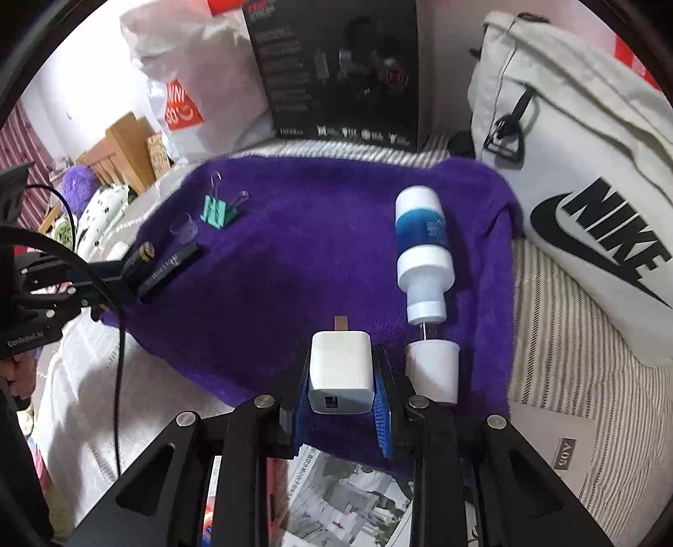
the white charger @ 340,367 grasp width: 26 mm.
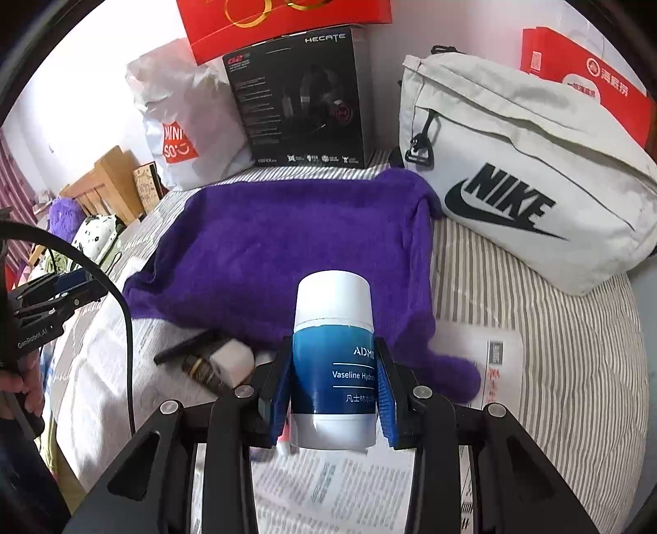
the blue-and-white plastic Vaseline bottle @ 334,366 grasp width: 32 mm.
